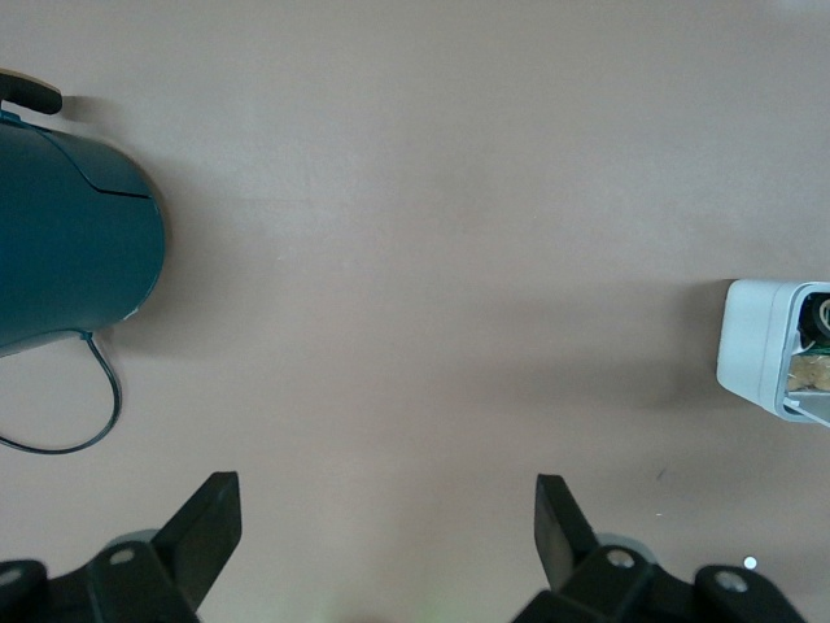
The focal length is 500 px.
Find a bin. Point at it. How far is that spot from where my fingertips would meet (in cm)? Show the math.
Where the fingertips would meet: pixel (387, 507), depth ≈ 16.4 cm
Bin: pixel (752, 351), depth ≈ 56.2 cm
Ahead = object depth - fingertip depth = 56.2 - 16.4 = 39.8 cm
Right of the fingertips ≈ 38.7 cm
Down from the fingertips ≈ -2.4 cm
Total distance = √(ahead² + right² + down²) = √(39.8² + 38.7² + (-2.4)²) = 55.6 cm
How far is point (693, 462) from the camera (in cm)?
66.6
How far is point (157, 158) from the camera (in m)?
0.60
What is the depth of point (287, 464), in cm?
65.9
